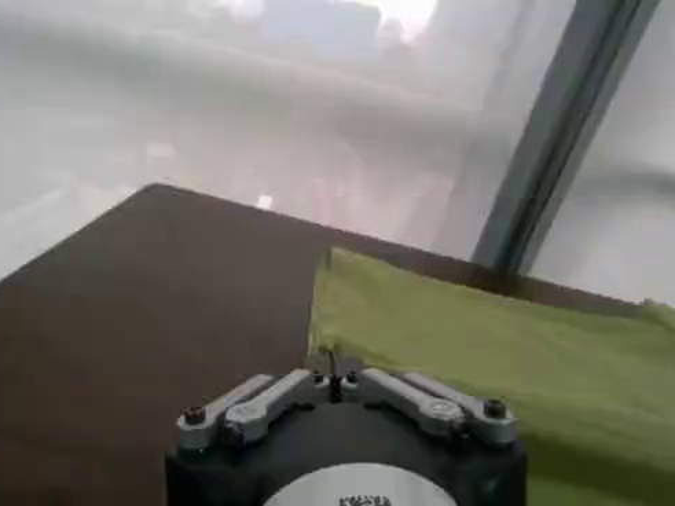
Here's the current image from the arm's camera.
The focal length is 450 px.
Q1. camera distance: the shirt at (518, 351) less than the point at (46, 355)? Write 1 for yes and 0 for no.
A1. 0

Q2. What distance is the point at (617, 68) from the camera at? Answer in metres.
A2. 0.649 m

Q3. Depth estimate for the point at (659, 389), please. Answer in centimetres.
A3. 40.8 cm

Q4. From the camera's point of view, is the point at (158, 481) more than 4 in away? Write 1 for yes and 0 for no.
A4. 1

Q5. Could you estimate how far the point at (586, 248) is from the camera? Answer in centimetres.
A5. 77.1 cm

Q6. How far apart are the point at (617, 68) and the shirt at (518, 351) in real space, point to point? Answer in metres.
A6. 0.472 m

